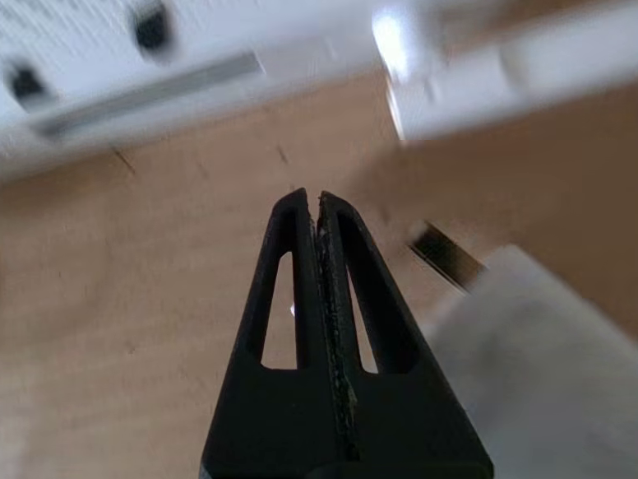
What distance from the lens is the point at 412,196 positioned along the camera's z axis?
16.0 cm

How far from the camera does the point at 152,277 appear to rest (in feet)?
0.543

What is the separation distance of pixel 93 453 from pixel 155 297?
2.15 inches

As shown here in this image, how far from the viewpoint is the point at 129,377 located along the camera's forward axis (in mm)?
166

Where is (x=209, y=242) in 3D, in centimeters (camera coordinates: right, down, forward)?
(-3.4, 0.1, 16.3)

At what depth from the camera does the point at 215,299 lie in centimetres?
16.4

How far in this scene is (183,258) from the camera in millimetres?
164

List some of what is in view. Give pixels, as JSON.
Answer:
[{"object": "small white cube-shaped adapter", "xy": [554, 390]}]

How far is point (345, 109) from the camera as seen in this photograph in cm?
15.9

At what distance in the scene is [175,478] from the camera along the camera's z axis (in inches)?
6.39

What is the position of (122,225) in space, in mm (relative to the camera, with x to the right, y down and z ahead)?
(-64, -4, 168)

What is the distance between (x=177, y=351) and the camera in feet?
0.541
